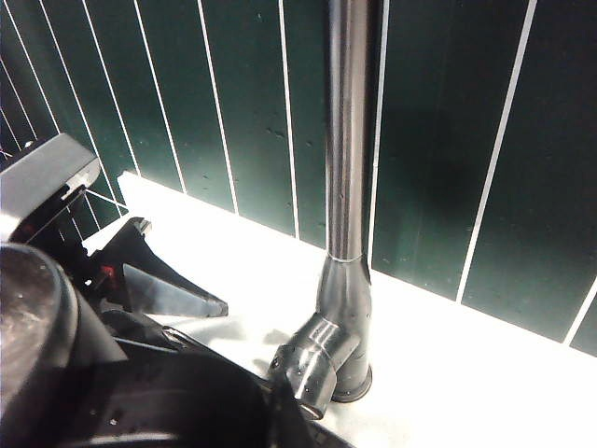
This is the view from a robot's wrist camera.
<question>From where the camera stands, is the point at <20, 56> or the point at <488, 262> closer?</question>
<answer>point at <488, 262></answer>
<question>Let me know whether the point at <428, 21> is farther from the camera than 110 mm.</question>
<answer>Yes.</answer>
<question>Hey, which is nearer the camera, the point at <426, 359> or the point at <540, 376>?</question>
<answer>point at <540, 376></answer>
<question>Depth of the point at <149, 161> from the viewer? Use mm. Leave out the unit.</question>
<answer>490</answer>
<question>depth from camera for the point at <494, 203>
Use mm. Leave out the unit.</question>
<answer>278</answer>
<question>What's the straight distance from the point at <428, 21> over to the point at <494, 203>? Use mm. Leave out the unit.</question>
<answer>121</answer>
